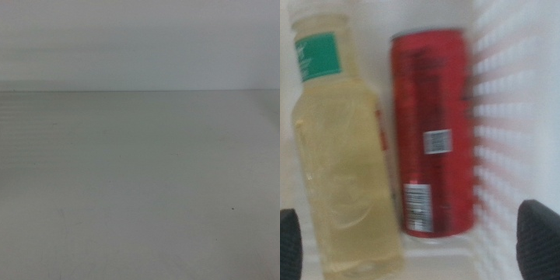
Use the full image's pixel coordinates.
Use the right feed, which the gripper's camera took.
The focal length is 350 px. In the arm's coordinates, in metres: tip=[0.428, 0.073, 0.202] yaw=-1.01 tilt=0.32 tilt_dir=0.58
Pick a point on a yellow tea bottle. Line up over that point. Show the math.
Yellow tea bottle: at (346, 173)
Going straight down, the gripper lands at: (409, 180)
Offset right in the picture ≈ -0.039 m
Offset up in the picture ≈ 0.009 m
Picture right, in the arm's axes = (cos(yaw), sin(yaw)) = (cos(-1.01), sin(-1.01)) = (0.532, -0.847)
Picture up, in the arm's axes = (-sin(yaw), cos(yaw)) = (0.847, 0.532)
Move = offset right * picture right + offset up * picture up = -0.039 * (0.532, -0.847) + 0.009 * (0.847, 0.532) = (-0.013, 0.038) m
Target = tip + move = (0.428, 0.073) + (-0.013, 0.038) = (0.415, 0.111) m
Distance to move = sqrt((-0.013)^2 + 0.038^2) = 0.040 m
Lined up before moving (within 0.02 m)? 0.040 >= 0.02, so no
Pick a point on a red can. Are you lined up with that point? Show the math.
Red can: at (434, 128)
Going straight down, the gripper lands at: (409, 180)
Offset right in the picture ≈ 0.017 m
Offset up in the picture ≈ 0.034 m
Picture right, in the arm's axes = (cos(yaw), sin(yaw)) = (cos(-1.01), sin(-1.01)) = (0.532, -0.847)
Picture up, in the arm's axes = (-sin(yaw), cos(yaw)) = (0.847, 0.532)
Move = offset right * picture right + offset up * picture up = 0.017 * (0.532, -0.847) + 0.034 * (0.847, 0.532) = (0.038, 0.004) m
Target = tip + move = (0.428, 0.073) + (0.038, 0.004) = (0.466, 0.077) m
Distance to move = sqrt(0.038^2 + 0.004^2) = 0.038 m
Lined up (within 0.02 m)? 0.038 >= 0.02, so no
